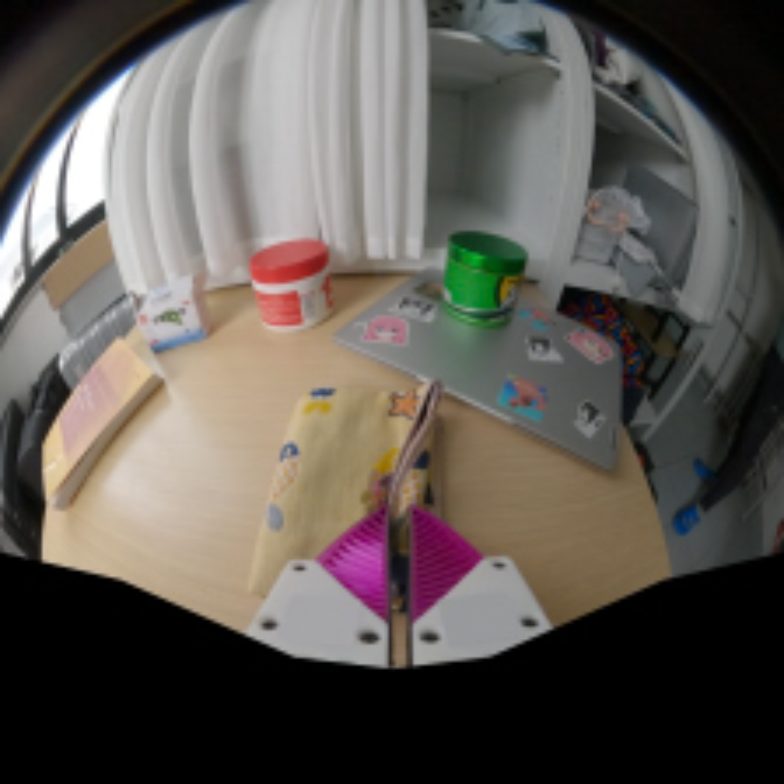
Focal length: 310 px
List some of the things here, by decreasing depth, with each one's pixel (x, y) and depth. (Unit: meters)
white shelf: [446, 211]; 0.607 m
gray storage box: [596, 243]; 0.430 m
cardboard box: [176, 313]; 0.310 m
red and white jar: [292, 285]; 0.307 m
green jar: [481, 271]; 0.292 m
gray laptop: [558, 379]; 0.280 m

